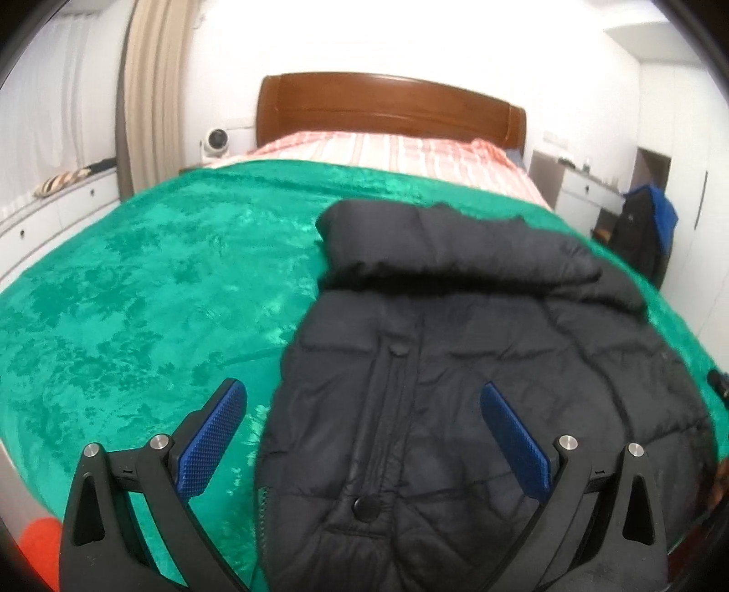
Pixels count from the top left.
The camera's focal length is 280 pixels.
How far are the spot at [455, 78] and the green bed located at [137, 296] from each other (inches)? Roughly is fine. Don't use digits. eighty-three inches
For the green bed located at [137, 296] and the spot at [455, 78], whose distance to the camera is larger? the spot at [455, 78]
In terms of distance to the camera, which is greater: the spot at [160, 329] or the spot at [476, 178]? the spot at [476, 178]
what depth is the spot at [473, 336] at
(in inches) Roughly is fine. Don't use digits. nine inches
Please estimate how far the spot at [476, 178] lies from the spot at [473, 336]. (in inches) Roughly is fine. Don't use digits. fifty-five inches
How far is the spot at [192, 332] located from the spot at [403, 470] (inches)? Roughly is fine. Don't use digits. eight inches
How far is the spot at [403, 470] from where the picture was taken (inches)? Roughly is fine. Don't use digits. five inches
